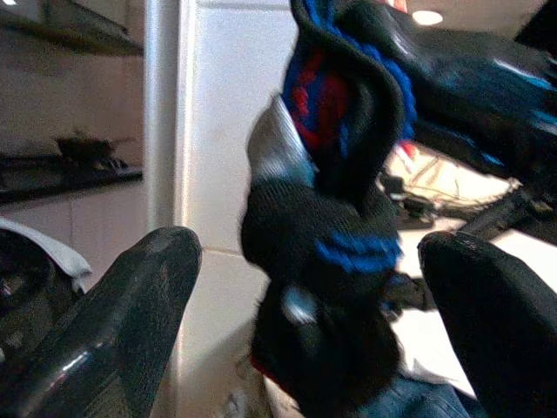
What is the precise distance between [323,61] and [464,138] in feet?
0.138

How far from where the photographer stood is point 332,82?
8.7 cm

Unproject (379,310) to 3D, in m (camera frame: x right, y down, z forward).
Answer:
(0.027, 0.028, 0.097)

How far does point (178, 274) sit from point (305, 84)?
0.057 metres

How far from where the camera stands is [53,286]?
33.7 cm

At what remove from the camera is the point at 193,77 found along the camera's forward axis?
0.370 m

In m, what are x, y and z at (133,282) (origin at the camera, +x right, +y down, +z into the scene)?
(-0.028, 0.014, 0.067)

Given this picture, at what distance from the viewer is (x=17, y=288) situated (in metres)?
0.325

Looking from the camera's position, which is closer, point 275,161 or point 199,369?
point 275,161

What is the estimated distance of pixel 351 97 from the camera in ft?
0.277

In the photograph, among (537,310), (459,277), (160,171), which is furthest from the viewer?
(160,171)

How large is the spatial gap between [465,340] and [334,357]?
0.033m

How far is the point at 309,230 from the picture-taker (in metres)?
0.083

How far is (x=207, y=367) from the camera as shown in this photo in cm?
44.9

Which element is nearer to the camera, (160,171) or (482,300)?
(482,300)

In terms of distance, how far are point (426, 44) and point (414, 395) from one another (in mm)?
284

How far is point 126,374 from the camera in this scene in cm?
6.1

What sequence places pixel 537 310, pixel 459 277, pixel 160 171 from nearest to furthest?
pixel 537 310, pixel 459 277, pixel 160 171

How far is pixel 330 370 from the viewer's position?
9.6 centimetres

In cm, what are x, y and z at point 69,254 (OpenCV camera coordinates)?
(-21.4, 4.6, 35.9)

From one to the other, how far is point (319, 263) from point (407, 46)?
0.182 feet

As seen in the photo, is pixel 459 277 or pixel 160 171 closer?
pixel 459 277
